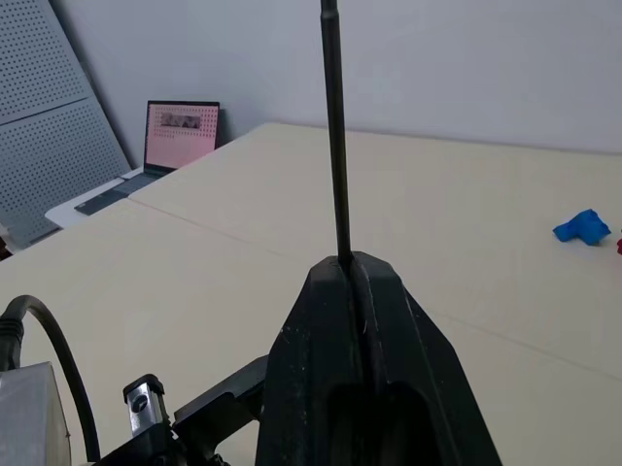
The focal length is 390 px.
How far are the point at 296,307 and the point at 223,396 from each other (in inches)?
3.67

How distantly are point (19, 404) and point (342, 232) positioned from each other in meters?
0.090

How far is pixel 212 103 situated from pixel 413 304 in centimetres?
107.0

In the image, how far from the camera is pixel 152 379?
0.507 feet

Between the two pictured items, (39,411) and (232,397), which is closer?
(39,411)

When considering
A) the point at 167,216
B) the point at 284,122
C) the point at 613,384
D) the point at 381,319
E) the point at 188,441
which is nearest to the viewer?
the point at 381,319

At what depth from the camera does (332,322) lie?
6.8 cm

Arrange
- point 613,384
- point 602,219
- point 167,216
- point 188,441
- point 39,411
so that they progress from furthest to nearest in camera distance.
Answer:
point 167,216 > point 602,219 > point 613,384 > point 188,441 > point 39,411

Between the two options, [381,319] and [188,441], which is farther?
[188,441]

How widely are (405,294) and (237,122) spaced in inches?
40.57

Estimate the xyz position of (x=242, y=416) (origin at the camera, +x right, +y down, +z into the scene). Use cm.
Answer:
(-2.6, 7.4, 15.2)

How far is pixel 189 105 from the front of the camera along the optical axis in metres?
1.102

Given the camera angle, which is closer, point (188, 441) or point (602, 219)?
point (188, 441)

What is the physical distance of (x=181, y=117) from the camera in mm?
1129

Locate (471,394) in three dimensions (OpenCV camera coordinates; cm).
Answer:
(2.6, 2.6, 6.0)

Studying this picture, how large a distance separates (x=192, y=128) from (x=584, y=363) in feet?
3.456

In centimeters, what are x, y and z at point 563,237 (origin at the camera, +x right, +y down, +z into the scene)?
(28.0, 0.5, 41.0)

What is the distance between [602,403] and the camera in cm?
26.6

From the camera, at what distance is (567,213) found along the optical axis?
0.458 meters

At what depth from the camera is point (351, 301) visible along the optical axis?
0.244 ft

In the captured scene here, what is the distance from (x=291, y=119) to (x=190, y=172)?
0.918 ft

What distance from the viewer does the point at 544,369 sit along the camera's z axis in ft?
0.961

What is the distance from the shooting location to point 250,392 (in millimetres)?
148
